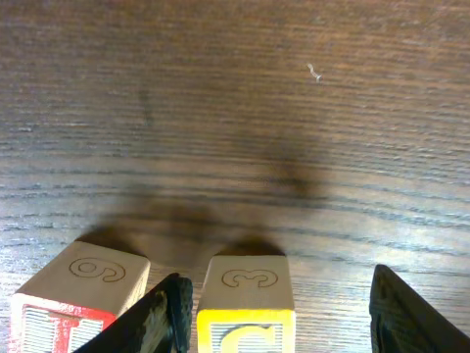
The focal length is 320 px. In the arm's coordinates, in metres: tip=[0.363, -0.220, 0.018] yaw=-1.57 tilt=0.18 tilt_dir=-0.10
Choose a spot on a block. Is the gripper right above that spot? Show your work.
Block: at (85, 288)
Going straight down, the gripper lands at: (266, 271)
Error right in the picture ~ -0.057 m
Error up in the picture ~ -0.004 m
Picture right, in the arm's axes = (cos(yaw), sin(yaw)) = (cos(-1.57), sin(-1.57)) = (0.001, -1.000)
Picture up, in the arm's axes = (-sin(yaw), cos(yaw)) = (1.000, 0.001)
Move = error right * picture right + error up * picture up = -0.057 * (0.001, -1.000) + (-0.004) * (1.000, 0.001) = (-0.004, 0.057) m
Target = tip + move = (0.363, -0.220) + (-0.004, 0.057) = (0.359, -0.163) m
Distance to move = sqrt((-0.004)**2 + 0.057**2) = 0.057 m
Lined up (within 0.02 m)? 0.057 >= 0.02, so no
